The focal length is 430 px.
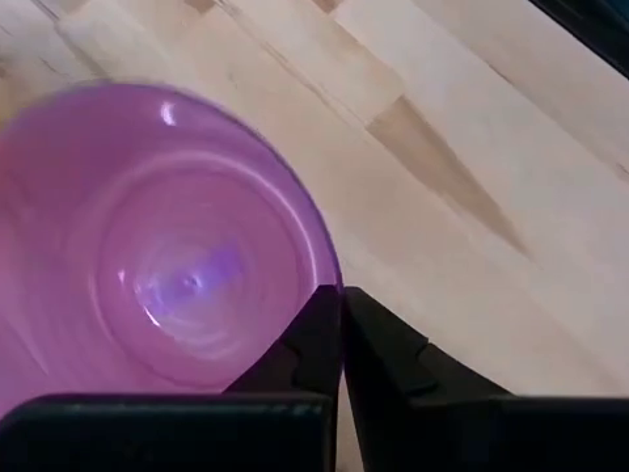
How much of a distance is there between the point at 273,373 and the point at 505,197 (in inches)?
8.60

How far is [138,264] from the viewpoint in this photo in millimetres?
143

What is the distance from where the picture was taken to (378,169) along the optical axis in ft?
0.818

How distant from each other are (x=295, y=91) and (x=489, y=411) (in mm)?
247

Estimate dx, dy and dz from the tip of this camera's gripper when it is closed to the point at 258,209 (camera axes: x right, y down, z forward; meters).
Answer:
(-0.026, -0.029, 0.032)

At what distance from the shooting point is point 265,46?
10.54 inches

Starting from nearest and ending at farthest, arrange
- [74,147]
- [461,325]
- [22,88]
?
[74,147] → [461,325] → [22,88]

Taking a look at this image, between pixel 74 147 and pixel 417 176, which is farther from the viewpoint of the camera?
pixel 417 176

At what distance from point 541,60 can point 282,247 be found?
0.220 meters

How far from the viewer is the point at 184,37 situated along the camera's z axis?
271 millimetres

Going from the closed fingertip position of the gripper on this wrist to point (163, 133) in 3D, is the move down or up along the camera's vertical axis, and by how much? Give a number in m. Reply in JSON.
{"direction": "up", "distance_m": 0.053}

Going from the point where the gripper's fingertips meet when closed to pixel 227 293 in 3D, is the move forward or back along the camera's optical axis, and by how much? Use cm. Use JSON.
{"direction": "forward", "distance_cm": 3.2}

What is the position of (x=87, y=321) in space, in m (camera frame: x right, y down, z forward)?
(-0.077, 0.029, 0.141)

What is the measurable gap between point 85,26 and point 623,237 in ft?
1.157

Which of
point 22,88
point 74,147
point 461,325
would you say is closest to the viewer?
point 74,147

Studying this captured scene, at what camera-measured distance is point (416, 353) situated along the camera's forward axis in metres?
0.070

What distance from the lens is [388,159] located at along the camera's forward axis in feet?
0.822

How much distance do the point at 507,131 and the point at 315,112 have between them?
114 millimetres

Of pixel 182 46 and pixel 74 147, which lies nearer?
pixel 74 147

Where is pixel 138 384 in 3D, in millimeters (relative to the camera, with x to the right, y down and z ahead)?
(-59, 50, 140)

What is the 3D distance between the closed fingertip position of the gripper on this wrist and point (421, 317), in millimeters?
135

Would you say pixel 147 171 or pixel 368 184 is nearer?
pixel 147 171

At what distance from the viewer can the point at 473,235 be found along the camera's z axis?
240mm

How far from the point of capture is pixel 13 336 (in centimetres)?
13.2

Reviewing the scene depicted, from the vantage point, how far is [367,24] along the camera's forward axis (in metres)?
0.269

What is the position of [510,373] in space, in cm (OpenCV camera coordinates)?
(10.3, 7.2, 22.5)

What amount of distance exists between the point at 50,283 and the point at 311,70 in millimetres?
193
